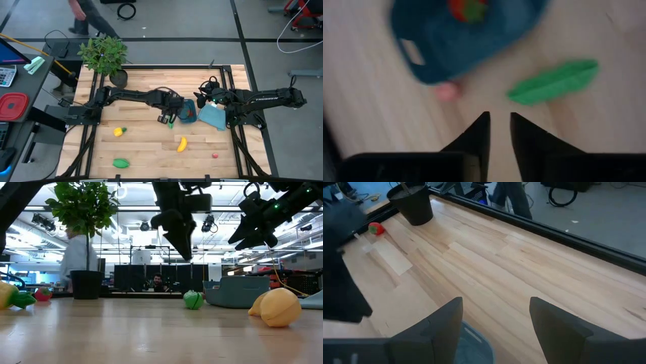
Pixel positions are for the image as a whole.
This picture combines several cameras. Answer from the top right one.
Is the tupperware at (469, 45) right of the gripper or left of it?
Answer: For the tupperware at (469, 45), it's left.
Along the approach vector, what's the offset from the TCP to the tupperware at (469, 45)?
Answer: Around 12.2 cm forward.
